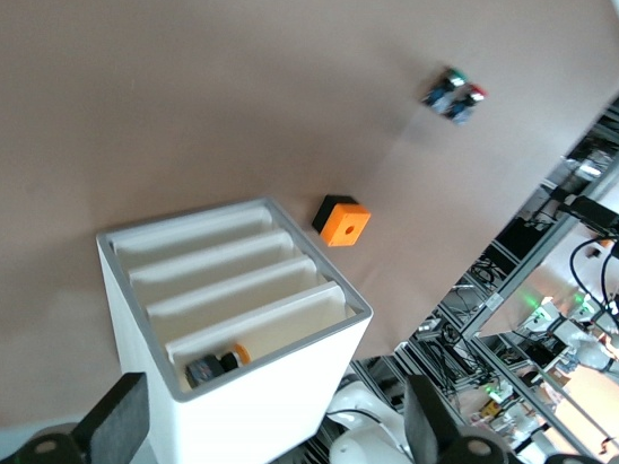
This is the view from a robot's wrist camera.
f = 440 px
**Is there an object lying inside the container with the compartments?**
Yes, there is.

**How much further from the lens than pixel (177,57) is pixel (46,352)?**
Approx. 18.2 cm

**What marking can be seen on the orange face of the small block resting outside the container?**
It has a small dark round spot near its middle.

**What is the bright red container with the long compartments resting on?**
The container isn't red; it is white with a grey rim, and it rests on a plain brownish surface.

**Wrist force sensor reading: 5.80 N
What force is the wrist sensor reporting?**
5.80 N

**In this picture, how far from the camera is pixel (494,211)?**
Approx. 135.8 cm

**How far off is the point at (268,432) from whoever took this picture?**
Approx. 64.7 cm

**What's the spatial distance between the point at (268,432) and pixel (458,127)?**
Approx. 72.3 cm

